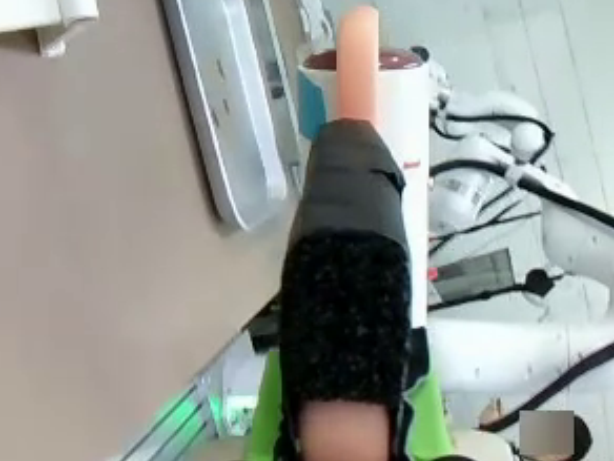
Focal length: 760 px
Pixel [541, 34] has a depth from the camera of 363.0 centimeters.
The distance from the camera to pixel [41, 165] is 57.0 centimeters.
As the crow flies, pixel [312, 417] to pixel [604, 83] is 387.1 centimeters.
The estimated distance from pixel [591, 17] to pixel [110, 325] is 352.0 centimeters.
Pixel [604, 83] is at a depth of 359.6 centimeters.
